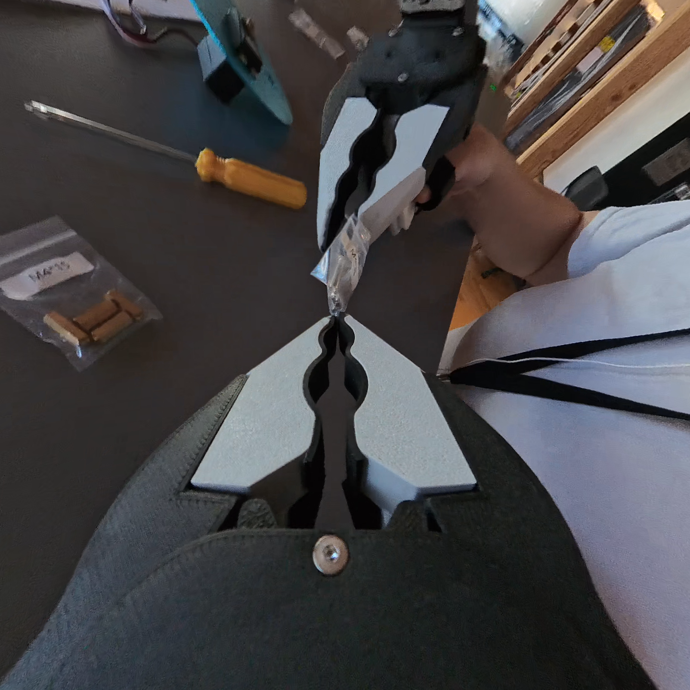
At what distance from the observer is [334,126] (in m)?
0.186

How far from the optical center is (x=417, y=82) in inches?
6.98

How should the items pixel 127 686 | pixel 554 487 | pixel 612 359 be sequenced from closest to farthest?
pixel 127 686 < pixel 554 487 < pixel 612 359

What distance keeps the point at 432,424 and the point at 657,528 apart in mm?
149

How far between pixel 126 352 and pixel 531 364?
252 mm

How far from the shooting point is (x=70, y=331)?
117mm

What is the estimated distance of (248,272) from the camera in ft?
0.576

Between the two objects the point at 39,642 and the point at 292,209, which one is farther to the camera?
the point at 292,209

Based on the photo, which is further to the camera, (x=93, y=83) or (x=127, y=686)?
(x=93, y=83)

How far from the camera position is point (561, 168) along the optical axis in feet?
15.137

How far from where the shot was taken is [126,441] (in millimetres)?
115

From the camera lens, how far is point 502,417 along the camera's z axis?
215 mm

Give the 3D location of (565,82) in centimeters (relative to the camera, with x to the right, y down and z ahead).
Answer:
(326.7, -390.1, 452.1)

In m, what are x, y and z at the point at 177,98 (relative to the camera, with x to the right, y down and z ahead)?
(-0.114, -0.168, 0.203)

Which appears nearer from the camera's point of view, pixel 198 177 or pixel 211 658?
pixel 211 658

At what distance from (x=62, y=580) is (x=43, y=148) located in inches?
7.29

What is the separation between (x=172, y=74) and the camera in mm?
210

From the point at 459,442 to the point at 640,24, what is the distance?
22.574 feet

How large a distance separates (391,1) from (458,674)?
2.952ft

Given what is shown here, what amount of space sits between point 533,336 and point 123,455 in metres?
0.275

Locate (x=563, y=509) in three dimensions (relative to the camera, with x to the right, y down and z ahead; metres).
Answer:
(0.117, 0.088, 0.164)

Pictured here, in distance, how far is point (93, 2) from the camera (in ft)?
0.649

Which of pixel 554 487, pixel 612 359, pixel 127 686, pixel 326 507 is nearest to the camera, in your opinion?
pixel 127 686
